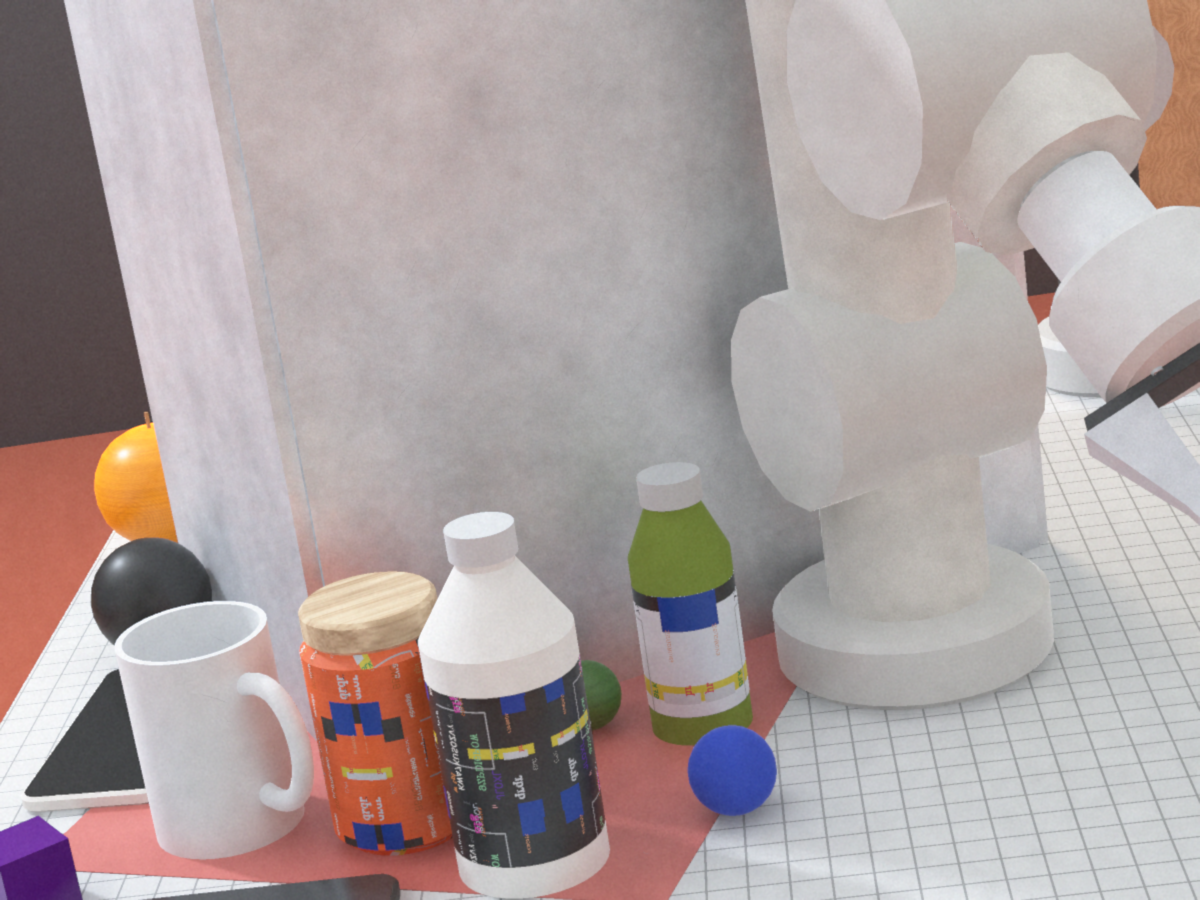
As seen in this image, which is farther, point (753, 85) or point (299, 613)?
point (753, 85)

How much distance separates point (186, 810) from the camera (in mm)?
1123

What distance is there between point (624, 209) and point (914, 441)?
0.592ft

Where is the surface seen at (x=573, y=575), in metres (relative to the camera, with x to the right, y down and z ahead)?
(-0.013, 0.062, 1.224)

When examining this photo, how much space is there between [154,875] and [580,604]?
9.86 inches

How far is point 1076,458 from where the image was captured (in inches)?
57.54

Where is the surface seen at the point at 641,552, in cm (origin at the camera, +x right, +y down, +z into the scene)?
(1.9, 4.8, 114.9)

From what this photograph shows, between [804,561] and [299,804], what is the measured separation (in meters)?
0.31

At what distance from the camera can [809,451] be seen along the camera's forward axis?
45.46 inches

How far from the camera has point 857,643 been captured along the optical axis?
1.17 m

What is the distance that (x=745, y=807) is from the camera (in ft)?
3.55

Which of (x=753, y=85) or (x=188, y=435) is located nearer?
(x=753, y=85)

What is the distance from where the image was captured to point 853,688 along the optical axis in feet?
3.86

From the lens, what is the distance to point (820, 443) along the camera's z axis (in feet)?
3.75

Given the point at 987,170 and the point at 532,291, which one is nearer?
the point at 987,170

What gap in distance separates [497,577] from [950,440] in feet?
0.82

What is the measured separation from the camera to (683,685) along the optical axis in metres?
1.16
